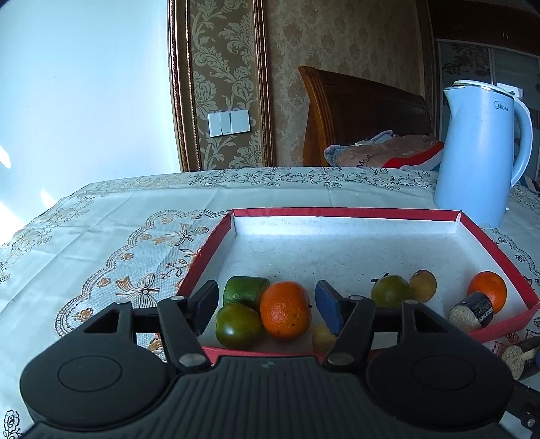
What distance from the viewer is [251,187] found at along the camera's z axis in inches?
18.94

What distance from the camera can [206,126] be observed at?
2.801 ft

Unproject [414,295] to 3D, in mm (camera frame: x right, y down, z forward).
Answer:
(125, 60, 182)

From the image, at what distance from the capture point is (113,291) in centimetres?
22.8

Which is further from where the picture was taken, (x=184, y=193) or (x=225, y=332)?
(x=184, y=193)

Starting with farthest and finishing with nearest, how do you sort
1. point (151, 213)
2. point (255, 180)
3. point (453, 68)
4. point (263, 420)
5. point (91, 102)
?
1. point (453, 68)
2. point (91, 102)
3. point (255, 180)
4. point (151, 213)
5. point (263, 420)

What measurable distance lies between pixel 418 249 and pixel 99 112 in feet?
3.083

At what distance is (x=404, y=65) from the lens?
170.0cm

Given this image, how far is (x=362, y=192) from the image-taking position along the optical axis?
43.7 cm

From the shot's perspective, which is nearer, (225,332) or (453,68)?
(225,332)

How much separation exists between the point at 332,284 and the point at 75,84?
0.945 meters

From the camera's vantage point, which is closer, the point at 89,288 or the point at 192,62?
the point at 89,288

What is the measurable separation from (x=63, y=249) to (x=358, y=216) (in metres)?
0.439

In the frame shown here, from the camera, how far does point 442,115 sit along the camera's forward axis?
2674 mm

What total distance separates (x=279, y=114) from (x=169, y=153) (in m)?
0.544

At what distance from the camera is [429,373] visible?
4.7cm

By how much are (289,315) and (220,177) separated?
0.453 m

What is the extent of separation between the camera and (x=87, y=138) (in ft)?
2.195

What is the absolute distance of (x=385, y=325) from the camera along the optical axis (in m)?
0.086

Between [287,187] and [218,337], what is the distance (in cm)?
34.8

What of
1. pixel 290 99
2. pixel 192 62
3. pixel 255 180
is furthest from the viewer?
pixel 290 99

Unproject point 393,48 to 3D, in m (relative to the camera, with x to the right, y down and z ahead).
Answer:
(1.040, -1.453, 1.520)

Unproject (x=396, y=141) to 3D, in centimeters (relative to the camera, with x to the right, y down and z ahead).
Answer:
(75.2, -48.5, 128.0)
